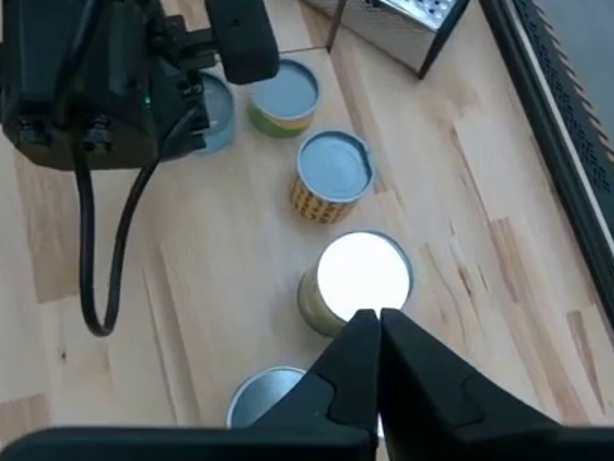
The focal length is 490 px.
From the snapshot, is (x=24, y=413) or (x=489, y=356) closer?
(x=24, y=413)

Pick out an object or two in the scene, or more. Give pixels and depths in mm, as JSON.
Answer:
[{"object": "bright white lid", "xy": [361, 273], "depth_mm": 331}]

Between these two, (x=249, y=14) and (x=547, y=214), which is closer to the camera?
(x=249, y=14)

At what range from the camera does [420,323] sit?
471mm

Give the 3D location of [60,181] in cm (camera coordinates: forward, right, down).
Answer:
(46.0, -22.5, -4.4)

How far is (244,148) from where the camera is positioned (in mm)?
450

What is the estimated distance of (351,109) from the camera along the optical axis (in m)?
0.529

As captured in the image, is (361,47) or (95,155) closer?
(95,155)

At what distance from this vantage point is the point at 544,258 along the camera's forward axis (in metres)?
0.510

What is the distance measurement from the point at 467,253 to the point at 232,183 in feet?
0.815

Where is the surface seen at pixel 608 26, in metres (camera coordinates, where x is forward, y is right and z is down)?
(1.816, 1.151, -0.778)

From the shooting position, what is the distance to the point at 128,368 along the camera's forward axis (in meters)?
0.422

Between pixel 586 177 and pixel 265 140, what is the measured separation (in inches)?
14.48

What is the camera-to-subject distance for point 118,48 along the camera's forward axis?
211 mm

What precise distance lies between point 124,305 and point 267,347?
13.5 centimetres

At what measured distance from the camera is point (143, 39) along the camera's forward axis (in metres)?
0.231

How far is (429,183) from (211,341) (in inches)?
10.90

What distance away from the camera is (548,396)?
1.534 feet
